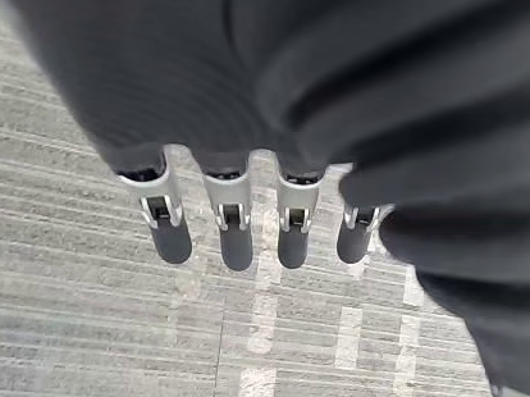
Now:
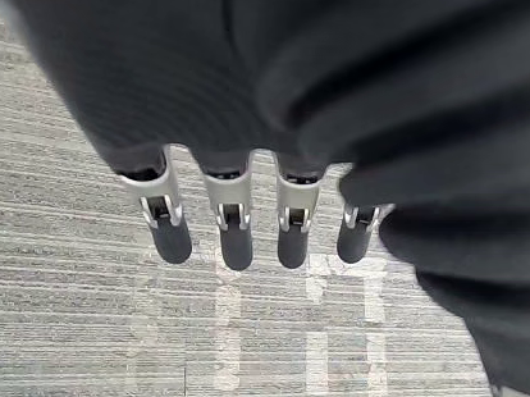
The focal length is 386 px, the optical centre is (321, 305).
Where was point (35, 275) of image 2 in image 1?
[93, 219]
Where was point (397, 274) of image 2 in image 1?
hidden
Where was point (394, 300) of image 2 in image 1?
hidden
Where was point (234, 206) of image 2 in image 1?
on the gripper
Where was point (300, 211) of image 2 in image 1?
on the gripper
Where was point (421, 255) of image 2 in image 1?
on the gripper
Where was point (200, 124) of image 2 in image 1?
on the gripper
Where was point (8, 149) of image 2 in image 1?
hidden
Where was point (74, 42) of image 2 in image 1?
on the gripper
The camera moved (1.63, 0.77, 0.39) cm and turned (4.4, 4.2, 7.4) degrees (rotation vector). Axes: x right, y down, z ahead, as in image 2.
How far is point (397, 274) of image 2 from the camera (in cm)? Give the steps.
Same point in image 1: hidden, so can't triangulate
Estimated depth ≈ 78.9 cm
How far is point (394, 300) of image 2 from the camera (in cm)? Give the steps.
Same point in image 1: hidden, so can't triangulate
Estimated depth ≈ 77.4 cm
